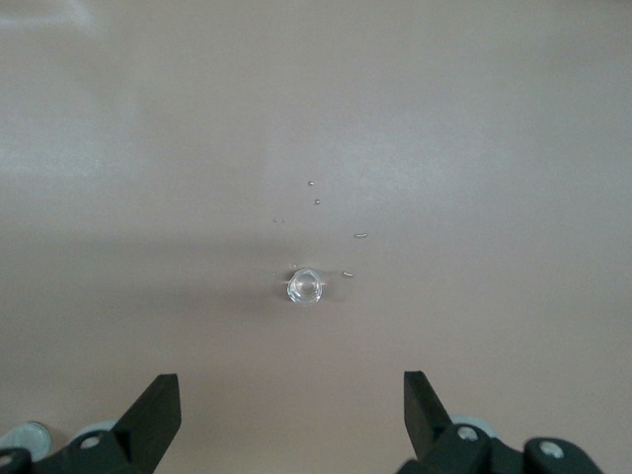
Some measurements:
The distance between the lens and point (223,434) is 658 mm.
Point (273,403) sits 654 mm from the camera.
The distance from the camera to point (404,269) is 632 mm.
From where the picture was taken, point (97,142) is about 612 mm away.
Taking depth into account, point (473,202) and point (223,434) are 578 mm apart.
